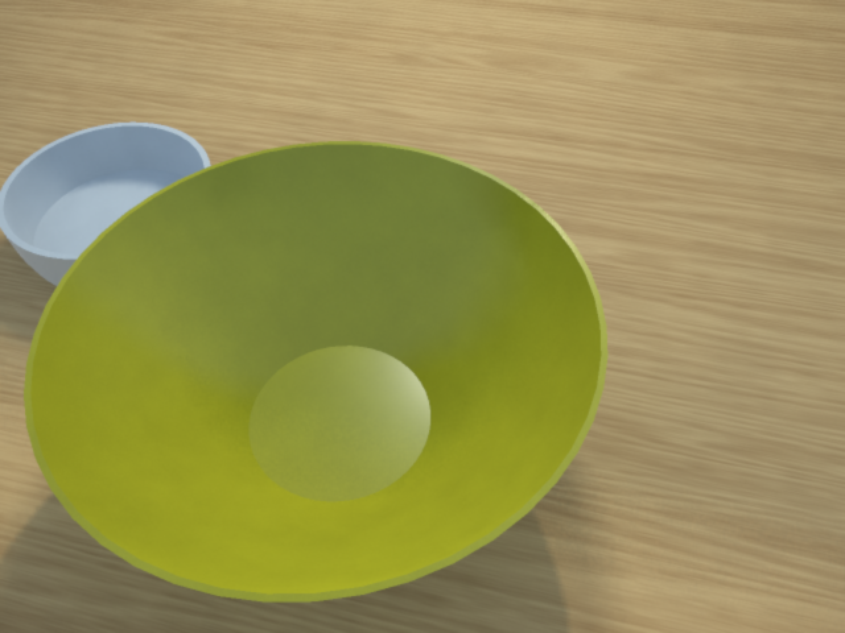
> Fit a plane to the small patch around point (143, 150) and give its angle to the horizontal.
82 deg
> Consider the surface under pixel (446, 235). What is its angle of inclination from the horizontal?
50 deg
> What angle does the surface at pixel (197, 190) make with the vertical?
29 deg
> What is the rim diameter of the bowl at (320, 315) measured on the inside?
0.235 m
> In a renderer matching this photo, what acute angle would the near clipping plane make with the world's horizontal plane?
40 deg
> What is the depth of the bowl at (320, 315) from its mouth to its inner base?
0.081 m
